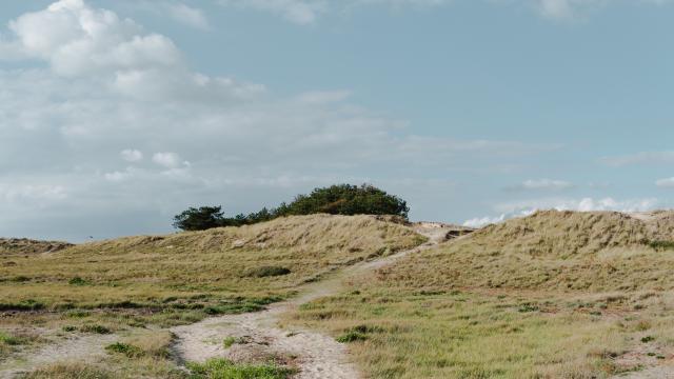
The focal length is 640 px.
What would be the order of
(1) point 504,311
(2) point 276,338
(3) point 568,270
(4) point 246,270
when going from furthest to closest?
(4) point 246,270 > (3) point 568,270 > (1) point 504,311 > (2) point 276,338

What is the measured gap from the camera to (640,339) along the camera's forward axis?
68.0ft

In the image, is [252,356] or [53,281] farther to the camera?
[53,281]

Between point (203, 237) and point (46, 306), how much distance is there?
44564 mm

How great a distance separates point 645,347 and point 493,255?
30963 mm

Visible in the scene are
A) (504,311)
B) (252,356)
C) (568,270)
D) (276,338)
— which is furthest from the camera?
(568,270)

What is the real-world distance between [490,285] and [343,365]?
1018 inches

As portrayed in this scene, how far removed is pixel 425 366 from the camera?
18281 mm

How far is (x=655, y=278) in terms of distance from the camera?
38.7 meters

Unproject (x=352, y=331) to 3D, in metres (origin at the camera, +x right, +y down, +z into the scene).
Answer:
(0.56, 5.20, 23.38)

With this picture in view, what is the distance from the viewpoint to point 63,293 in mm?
36812

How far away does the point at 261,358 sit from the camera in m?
19.2

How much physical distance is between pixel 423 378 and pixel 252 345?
21.2 feet

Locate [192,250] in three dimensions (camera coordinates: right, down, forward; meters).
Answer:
(-16.13, 6.75, 71.00)

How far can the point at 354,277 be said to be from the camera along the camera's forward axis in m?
46.8

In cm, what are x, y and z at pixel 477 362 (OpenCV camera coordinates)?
(414, 510, 1875)

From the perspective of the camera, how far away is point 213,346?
2155 centimetres

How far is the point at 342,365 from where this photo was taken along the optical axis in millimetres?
18656

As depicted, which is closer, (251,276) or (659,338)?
(659,338)

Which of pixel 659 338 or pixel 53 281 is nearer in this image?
pixel 659 338

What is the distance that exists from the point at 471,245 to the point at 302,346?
35.3 metres

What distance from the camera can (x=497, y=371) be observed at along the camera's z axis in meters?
17.6

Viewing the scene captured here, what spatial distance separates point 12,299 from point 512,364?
86.1ft
